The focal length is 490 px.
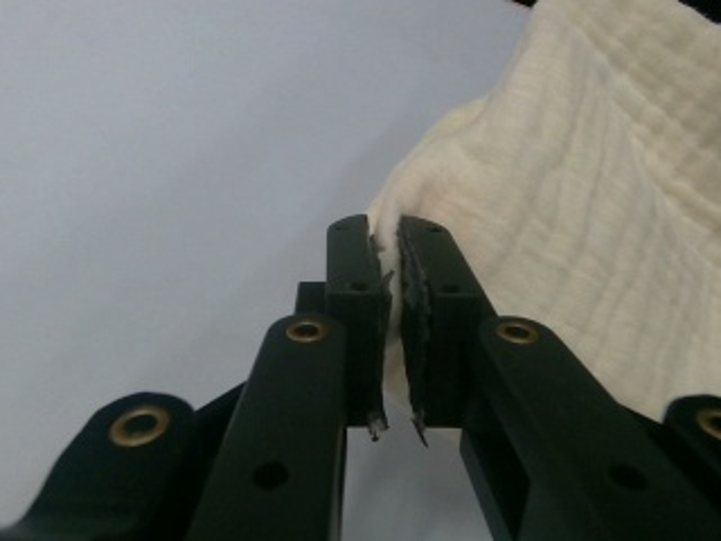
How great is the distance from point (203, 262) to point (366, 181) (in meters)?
0.070

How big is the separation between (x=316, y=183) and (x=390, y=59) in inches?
3.39

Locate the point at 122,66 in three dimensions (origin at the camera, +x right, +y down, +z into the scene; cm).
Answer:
(-10.8, -9.2, 21.8)

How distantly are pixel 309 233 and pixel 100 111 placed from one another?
108 millimetres

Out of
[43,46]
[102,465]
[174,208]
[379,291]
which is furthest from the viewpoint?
[43,46]

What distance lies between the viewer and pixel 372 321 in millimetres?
85

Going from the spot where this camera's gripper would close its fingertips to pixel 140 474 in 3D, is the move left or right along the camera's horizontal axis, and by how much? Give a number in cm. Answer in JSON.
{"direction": "left", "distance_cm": 2.7}

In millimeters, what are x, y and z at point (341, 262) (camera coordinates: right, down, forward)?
(-4, -1, 93)

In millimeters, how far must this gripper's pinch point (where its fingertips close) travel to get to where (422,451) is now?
69

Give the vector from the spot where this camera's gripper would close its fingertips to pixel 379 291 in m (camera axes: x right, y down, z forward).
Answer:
(0.001, 0.008, -0.023)

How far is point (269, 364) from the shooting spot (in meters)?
0.069

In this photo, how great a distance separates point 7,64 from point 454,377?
24.3 cm

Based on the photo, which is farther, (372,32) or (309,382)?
(372,32)

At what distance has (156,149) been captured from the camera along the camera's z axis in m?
0.194

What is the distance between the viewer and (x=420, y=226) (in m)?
0.110

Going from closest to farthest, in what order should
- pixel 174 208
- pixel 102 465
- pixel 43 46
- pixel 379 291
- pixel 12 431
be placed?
pixel 102 465
pixel 379 291
pixel 12 431
pixel 174 208
pixel 43 46

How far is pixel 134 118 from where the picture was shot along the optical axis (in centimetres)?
20.3

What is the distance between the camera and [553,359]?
70mm

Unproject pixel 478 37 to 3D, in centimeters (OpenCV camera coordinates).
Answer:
(6.0, -11.9, 25.0)

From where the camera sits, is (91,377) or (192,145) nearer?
(91,377)

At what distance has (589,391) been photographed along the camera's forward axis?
0.208 feet

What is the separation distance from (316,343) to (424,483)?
8.4 cm

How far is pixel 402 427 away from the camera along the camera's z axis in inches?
5.73

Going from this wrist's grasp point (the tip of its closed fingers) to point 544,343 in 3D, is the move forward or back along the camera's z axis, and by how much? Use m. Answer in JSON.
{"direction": "back", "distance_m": 0.034}

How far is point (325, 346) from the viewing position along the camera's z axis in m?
0.074

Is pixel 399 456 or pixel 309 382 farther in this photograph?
pixel 399 456

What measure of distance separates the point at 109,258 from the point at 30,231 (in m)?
0.032
